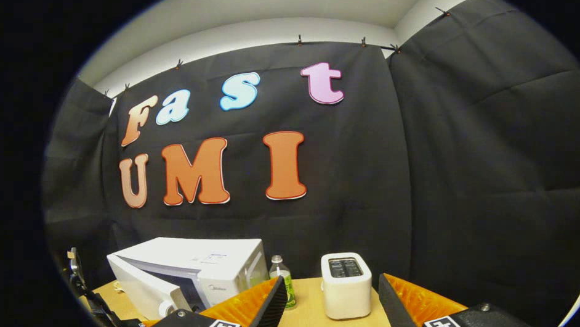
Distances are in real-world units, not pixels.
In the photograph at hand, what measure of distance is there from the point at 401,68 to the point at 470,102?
0.528 meters

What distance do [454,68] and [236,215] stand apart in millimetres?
1118

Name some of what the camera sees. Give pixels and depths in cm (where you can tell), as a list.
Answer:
- microwave oven (199,262): 35.1 cm
- small green bottle (290,294)
- toaster (345,285): 35.6 cm

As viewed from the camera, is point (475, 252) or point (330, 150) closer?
point (475, 252)

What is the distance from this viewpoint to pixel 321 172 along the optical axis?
2.577ft

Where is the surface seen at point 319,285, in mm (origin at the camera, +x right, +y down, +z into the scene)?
(85, 492, 573)

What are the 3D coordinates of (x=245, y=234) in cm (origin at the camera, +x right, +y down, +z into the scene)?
(-19.2, 31.8, 74.9)

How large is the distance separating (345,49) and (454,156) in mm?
851

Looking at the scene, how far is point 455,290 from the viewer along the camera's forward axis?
37.6 centimetres

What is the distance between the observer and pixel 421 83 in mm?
720

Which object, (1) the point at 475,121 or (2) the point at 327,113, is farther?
(2) the point at 327,113

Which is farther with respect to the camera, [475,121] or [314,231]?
[314,231]

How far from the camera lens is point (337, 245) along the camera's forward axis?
0.729 m

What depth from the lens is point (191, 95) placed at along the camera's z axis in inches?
34.63

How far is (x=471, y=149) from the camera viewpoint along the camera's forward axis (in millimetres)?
451

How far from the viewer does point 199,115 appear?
845 mm

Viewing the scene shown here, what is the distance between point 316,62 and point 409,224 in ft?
3.248

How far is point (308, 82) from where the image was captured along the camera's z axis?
85.1cm
